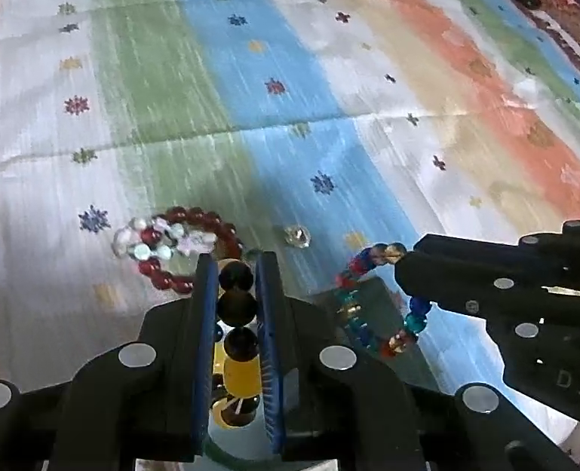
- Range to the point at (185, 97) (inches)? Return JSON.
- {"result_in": 15.6}
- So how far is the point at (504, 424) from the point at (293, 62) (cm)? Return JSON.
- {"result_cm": 45.1}
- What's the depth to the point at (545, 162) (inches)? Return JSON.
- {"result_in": 19.8}
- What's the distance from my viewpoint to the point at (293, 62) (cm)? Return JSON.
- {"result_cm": 46.4}
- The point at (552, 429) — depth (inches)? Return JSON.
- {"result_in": 12.0}
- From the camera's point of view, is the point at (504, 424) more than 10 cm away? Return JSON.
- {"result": false}
